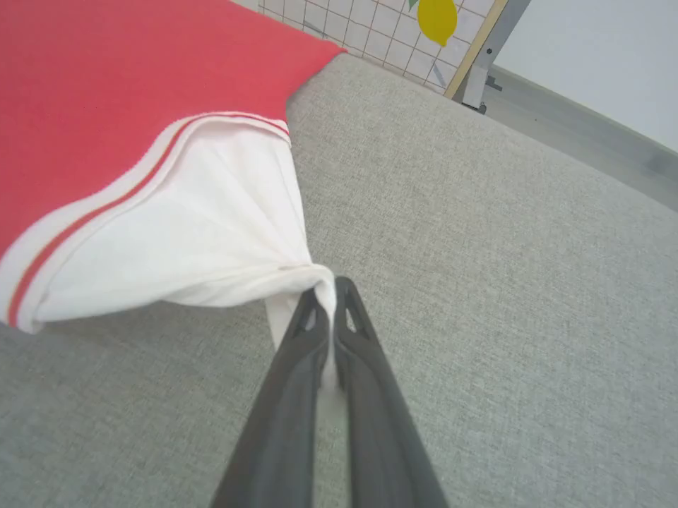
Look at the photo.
Under 4 in from the camera, the red cloth near column 41, row 106? No.
In this picture, how far from the camera is the point at column 429, row 123? I need it in inches. Digits only. 9.7
From where this photo was taken, how far away is the point at column 653, row 358? I need it in inches. Digits only. 7.6
